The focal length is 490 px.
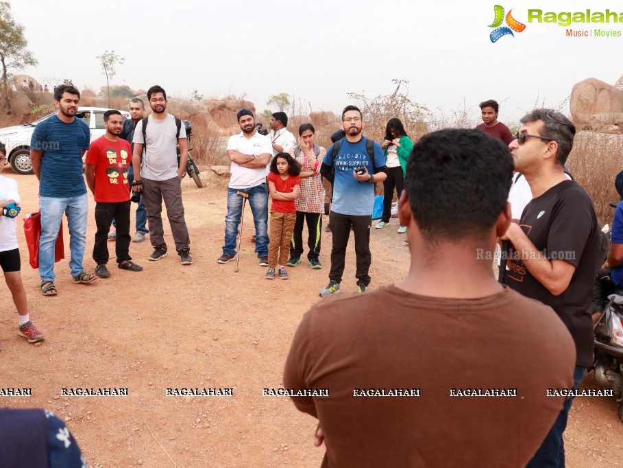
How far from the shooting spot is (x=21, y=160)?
12025mm

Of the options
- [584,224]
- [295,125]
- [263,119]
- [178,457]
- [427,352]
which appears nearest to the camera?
[427,352]

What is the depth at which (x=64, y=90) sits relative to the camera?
4.85 metres

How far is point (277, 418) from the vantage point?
3.30m

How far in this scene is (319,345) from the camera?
3.68ft

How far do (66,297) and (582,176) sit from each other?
25.5 ft

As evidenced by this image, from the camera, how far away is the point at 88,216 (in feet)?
27.3

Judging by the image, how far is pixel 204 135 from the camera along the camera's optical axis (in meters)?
14.3

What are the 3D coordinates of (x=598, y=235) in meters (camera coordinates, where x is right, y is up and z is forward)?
(1.28, 0.00, 2.22)

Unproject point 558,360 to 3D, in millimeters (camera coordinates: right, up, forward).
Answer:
(574, -294, 1154)

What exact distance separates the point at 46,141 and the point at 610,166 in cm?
802

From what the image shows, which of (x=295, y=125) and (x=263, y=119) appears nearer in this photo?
(x=295, y=125)

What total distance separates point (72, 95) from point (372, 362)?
16.1 feet

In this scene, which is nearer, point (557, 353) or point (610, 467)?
point (557, 353)

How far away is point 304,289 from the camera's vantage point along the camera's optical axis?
555cm

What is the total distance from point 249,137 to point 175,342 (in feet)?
9.46

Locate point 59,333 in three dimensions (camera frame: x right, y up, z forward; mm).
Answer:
(-2191, -862, 4243)

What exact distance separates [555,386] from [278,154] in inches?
192

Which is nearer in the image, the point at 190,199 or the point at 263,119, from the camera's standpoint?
the point at 190,199

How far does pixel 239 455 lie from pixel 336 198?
2910 mm

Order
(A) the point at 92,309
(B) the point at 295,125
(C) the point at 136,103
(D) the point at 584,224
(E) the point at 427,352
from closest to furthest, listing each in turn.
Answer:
(E) the point at 427,352 < (D) the point at 584,224 < (A) the point at 92,309 < (C) the point at 136,103 < (B) the point at 295,125

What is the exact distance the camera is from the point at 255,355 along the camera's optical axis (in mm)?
4089

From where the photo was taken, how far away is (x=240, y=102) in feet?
87.6
